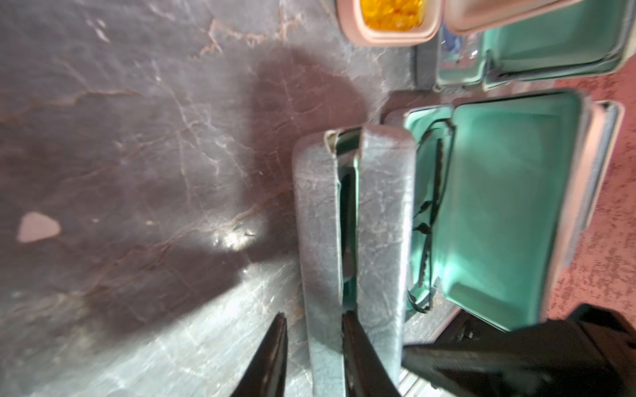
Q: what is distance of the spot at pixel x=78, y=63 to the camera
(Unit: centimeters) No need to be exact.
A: Roughly 7 centimeters.
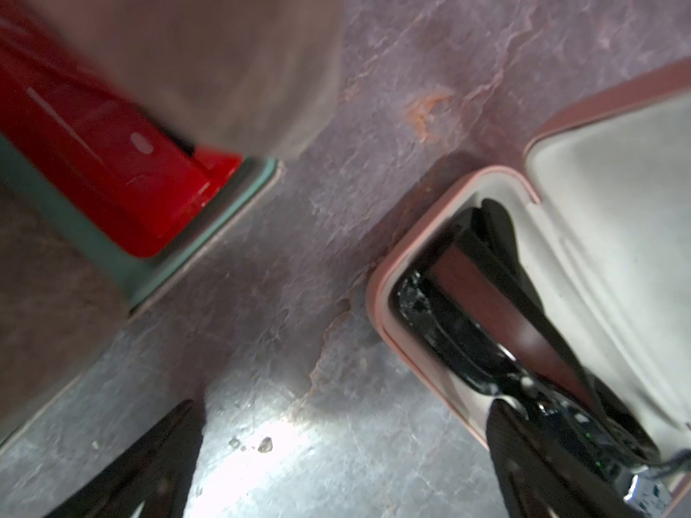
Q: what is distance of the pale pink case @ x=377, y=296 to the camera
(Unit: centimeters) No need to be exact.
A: Roughly 9 centimeters.
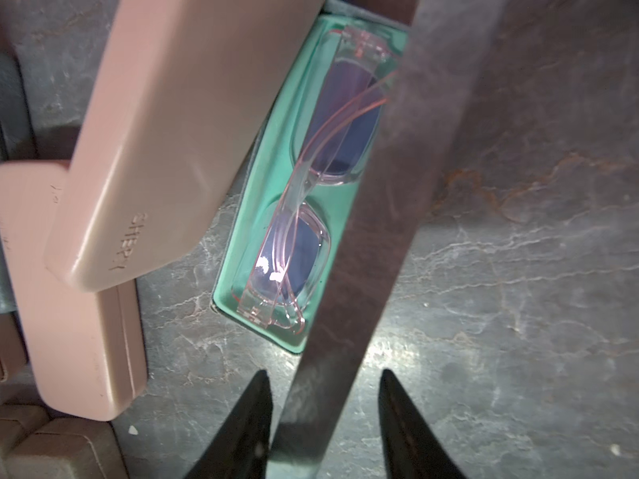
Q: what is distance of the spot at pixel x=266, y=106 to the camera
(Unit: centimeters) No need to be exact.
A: Roughly 13 centimeters.
